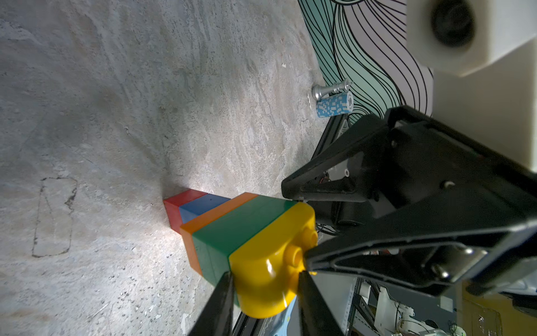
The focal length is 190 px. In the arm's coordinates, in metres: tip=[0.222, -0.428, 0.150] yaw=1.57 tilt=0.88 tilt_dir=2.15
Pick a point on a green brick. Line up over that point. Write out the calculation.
Green brick: pixel (219, 238)
Going straight down, the gripper lands at: (265, 278)
Error right in the picture ≈ -0.010 m
Error up in the picture ≈ 0.015 m
Picture right, in the arm's axes = (cos(yaw), sin(yaw)) = (cos(1.57), sin(1.57)) = (0.001, 1.000)
Picture up, in the arm's axes = (-sin(yaw), cos(yaw)) = (-1.000, 0.001)
Move = error right × picture right + error up × picture up = -0.010 × (0.001, 1.000) + 0.015 × (-1.000, 0.001) = (-0.015, -0.010) m
Target = tip + move = (0.222, -0.428) + (-0.015, -0.010) = (0.207, -0.438) m
Distance to move = √((-0.015)² + (-0.010)²) = 0.018 m
Lined up before moving (within 0.02 m)? 0.018 < 0.02, so yes
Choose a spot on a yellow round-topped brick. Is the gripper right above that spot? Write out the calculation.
Yellow round-topped brick: pixel (267, 261)
Going straight down, the gripper lands at: (265, 278)
Error right in the picture ≈ -0.005 m
Error up in the picture ≈ 0.012 m
Picture right, in the arm's axes = (cos(yaw), sin(yaw)) = (cos(1.57), sin(1.57)) = (0.001, 1.000)
Picture up, in the arm's axes = (-sin(yaw), cos(yaw)) = (-1.000, 0.001)
Move = error right × picture right + error up × picture up = -0.005 × (0.001, 1.000) + 0.012 × (-1.000, 0.001) = (-0.012, -0.005) m
Target = tip + move = (0.222, -0.428) + (-0.012, -0.005) = (0.210, -0.433) m
Distance to move = √((-0.012)² + (-0.005)²) = 0.013 m
Lined up (within 0.02 m)? 0.013 < 0.02, so yes
